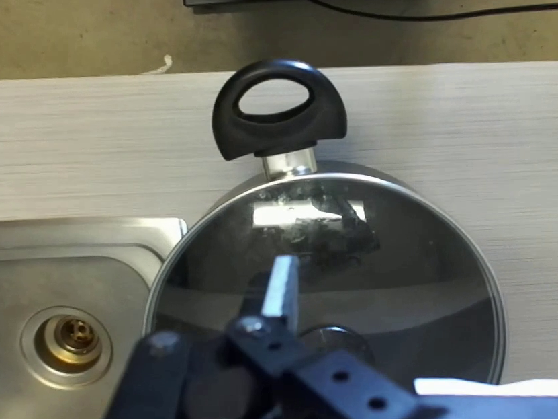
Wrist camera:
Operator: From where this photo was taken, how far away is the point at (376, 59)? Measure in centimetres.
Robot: 126.6 centimetres
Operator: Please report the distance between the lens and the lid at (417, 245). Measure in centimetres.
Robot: 31.4 centimetres
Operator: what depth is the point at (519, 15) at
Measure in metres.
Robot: 1.232 metres
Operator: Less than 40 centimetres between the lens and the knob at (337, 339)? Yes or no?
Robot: yes
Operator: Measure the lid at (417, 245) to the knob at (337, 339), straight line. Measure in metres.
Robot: 0.081 metres
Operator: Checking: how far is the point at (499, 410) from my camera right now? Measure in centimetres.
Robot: 8.7 centimetres
